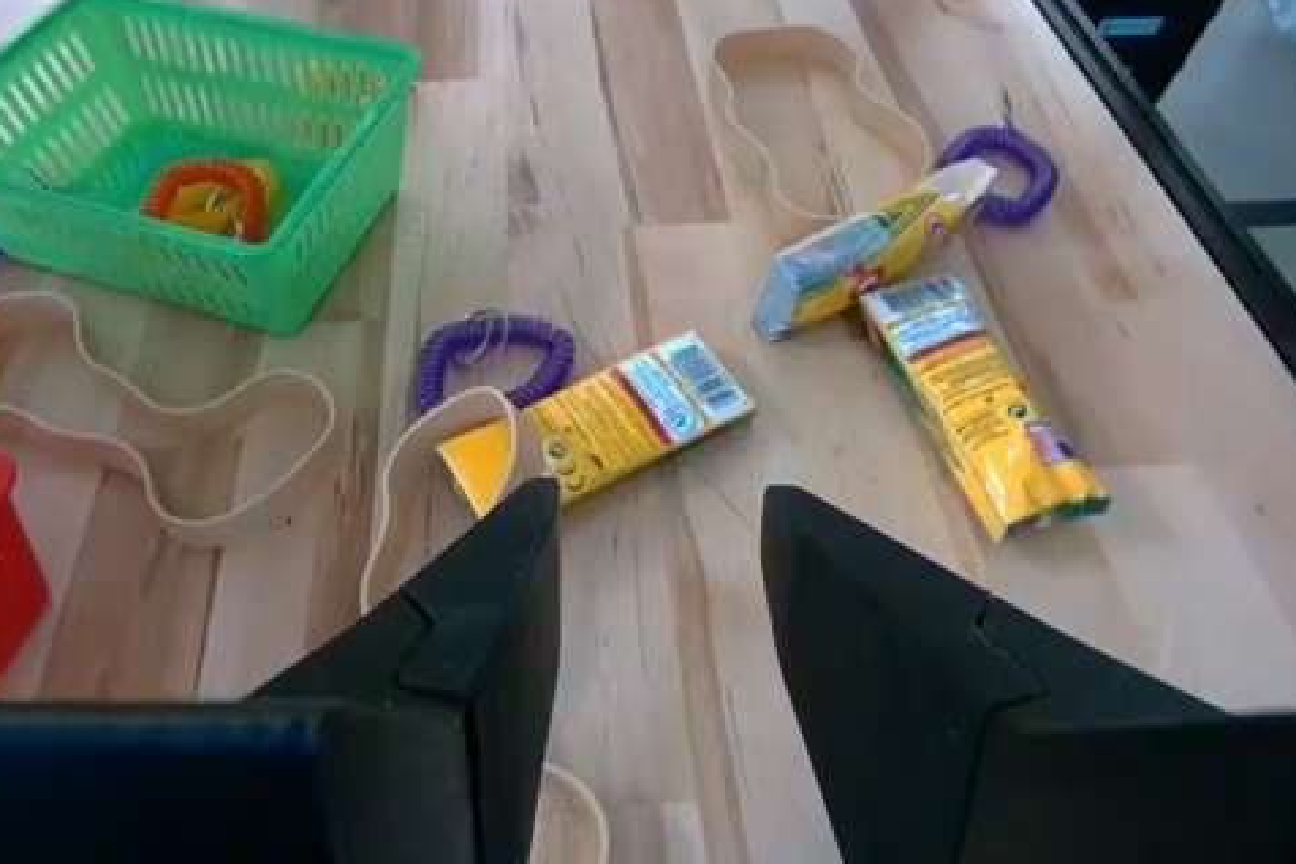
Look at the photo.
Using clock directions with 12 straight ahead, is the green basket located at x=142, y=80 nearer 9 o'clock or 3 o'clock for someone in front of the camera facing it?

3 o'clock

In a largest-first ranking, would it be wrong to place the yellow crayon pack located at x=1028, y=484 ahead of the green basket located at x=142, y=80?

Yes

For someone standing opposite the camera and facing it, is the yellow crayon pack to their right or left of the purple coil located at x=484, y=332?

Left

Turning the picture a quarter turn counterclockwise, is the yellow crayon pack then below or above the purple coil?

Above

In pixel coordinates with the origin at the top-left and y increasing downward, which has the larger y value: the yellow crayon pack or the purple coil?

The yellow crayon pack

